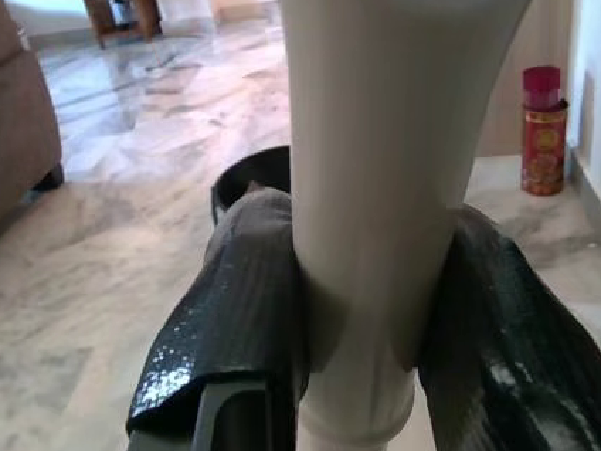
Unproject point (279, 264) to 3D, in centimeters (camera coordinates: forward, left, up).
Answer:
(7.5, 0.3, -0.5)

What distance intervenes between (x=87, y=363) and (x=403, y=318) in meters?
1.205

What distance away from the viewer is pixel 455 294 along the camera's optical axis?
7.5 centimetres

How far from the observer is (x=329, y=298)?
0.251 feet

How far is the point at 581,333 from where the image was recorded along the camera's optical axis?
0.065 meters

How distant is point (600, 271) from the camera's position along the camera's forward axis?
1118mm

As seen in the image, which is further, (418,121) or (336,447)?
(336,447)

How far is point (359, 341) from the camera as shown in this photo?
8.1 cm

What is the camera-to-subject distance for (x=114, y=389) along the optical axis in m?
1.103

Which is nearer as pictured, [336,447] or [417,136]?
[417,136]

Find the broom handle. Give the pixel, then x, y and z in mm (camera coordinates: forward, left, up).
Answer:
(376, 151), at (60, -8, 8)

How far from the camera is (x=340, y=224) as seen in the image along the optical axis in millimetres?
68

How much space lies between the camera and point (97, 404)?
3.542 ft

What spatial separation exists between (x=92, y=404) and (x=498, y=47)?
1.150 metres

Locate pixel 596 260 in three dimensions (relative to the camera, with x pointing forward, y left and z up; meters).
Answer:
(1.146, -0.591, -0.069)
